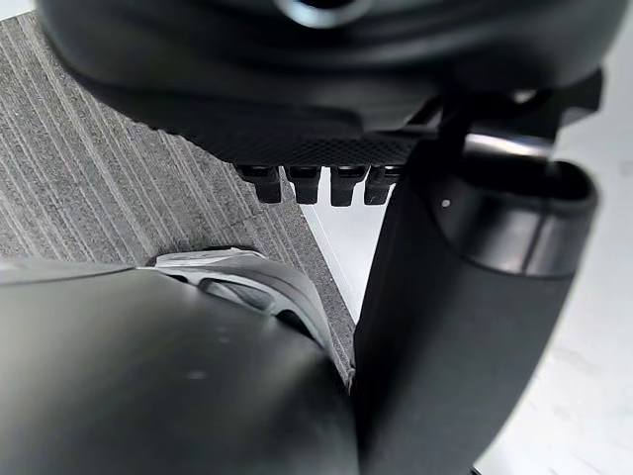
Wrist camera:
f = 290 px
I need to know: is the surface at (406, 142) nearer the camera than the surface at (213, 277) is? Answer yes or no.
yes
Give me the depth of the surface at (79, 147). I need it in centimeters. Roughly is fine.
49
Depth estimate for the surface at (240, 233), please. I need it in centimeters. Roughly is fine.
57
